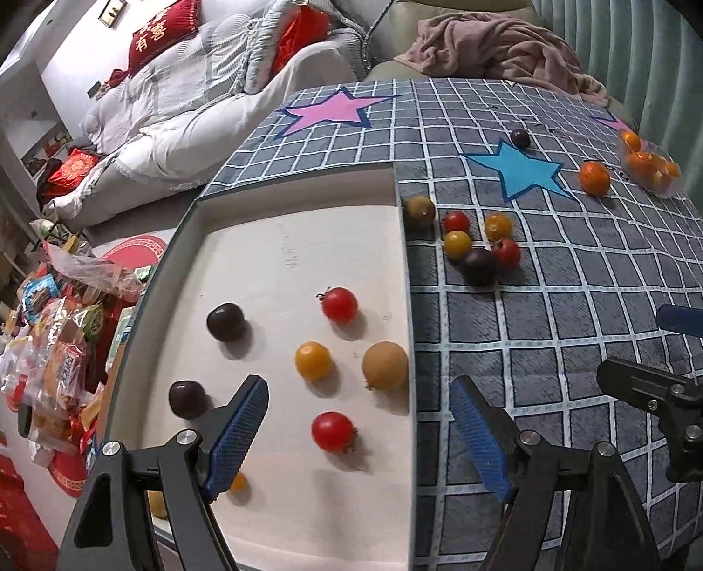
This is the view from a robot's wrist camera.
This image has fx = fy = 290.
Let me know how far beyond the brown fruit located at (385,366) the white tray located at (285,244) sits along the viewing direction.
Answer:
around 9.6 centimetres
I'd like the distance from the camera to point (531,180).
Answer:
around 24.1 centimetres
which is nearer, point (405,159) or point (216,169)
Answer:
point (405,159)
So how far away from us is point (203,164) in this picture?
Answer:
around 107.0 centimetres
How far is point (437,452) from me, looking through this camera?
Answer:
around 13.1 centimetres
